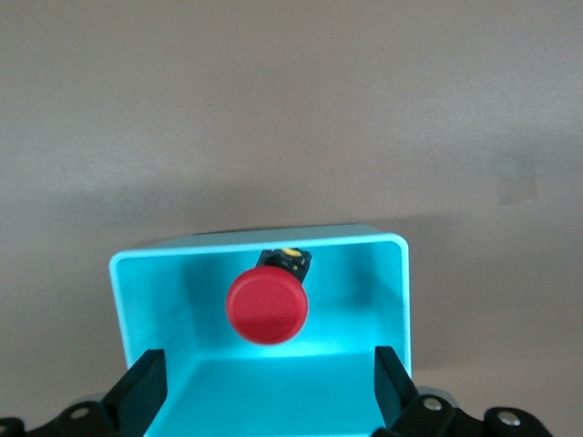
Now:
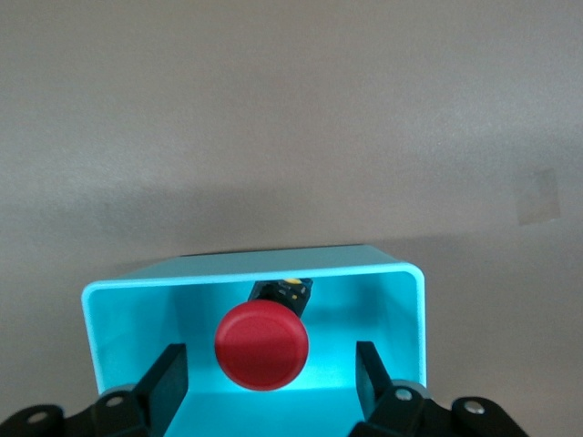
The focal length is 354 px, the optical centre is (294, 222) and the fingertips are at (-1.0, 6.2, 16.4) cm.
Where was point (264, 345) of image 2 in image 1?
[269, 305]
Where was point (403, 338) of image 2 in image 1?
[391, 305]
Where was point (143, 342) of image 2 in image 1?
[161, 310]
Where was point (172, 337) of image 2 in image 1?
[184, 308]
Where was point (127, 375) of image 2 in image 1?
[149, 340]
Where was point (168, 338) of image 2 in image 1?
[181, 308]
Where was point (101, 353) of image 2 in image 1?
[127, 317]
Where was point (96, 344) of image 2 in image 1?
[122, 308]
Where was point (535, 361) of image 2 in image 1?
[514, 330]
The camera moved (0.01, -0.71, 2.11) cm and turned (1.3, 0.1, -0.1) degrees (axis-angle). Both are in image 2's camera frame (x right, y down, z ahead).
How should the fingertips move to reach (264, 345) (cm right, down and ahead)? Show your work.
Match in image 1: (269, 305)
Lens distortion: small
Corrected for the turn = (269, 305) rotated by (-1.3, -0.1, 0.1) degrees = (268, 313)
Disparity in y = 313 - 345 = -32 px
Pixels from centre = 313 - 222 = 91 px
Depth = (focal length × move down - pixels from centre × move ahead) / disparity = (354 × (-0.71) - 91 × 2.11) / (-32) = (-251.34 - 192.01) / (-32) = -443.35 / (-32) = 13.9 cm
Right of the camera = (x - centre x) × depth / focal length = (264 - 294) × 13.9 / 354 = -1.2 cm
Down from the camera = (y - centre y) × depth / focal length = (345 - 222) × 13.9 / 354 = 4.8 cm
Offset = (right, down, depth) - fingertips = (-1.2, 4.8, 13.9) - (-1.0, 6.2, 16.4) = (-0.2, -1.4, -2.5) cm
Between the fingers? maybe
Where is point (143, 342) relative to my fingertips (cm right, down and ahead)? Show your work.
Match in image 1: (161, 310)
Lens distortion: small
Corrected for the turn = (161, 310) rotated by (-1.3, -0.1, 0.1) degrees = (159, 318)
Disparity in y = 318 - 342 = -24 px
Pixels from centre = 318 - 222 = 96 px
Depth = (focal length × move down - pixels from centre × move ahead) / disparity = (354 × (-0.71) - 96 × 2.11) / (-24) = (-251.34 - 202.56) / (-24) = -453.9 / (-24) = 18.9 cm
Right of the camera = (x - centre x) × depth / focal length = (143 - 294) × 18.9 / 354 = -8.1 cm
Down from the camera = (y - centre y) × depth / focal length = (342 - 222) × 18.9 / 354 = 6.4 cm
Offset = (right, down, depth) - fingertips = (-8.1, 6.4, 18.9) - (-1.0, 6.2, 16.4) = (-7.1, 0.2, 2.5) cm
Between the fingers? no
